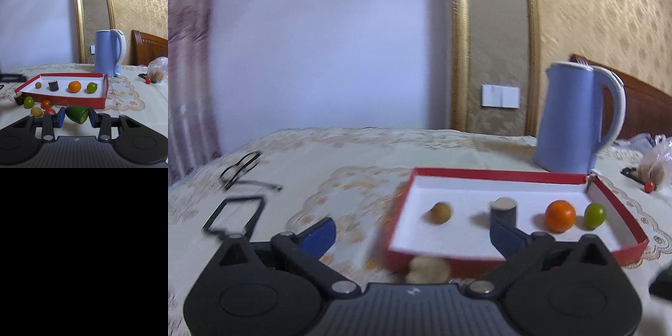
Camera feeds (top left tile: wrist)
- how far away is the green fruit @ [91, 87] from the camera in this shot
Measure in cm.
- The depth is 30.5 cm.
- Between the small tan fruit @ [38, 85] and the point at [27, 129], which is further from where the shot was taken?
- The small tan fruit @ [38, 85], it's more distant.
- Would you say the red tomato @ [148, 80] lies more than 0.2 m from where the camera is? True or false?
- true
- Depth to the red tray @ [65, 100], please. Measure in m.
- 0.246 m, roughly.
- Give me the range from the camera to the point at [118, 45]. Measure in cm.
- Its depth is about 41.6 cm.
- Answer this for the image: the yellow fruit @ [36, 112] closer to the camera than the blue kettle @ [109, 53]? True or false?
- true
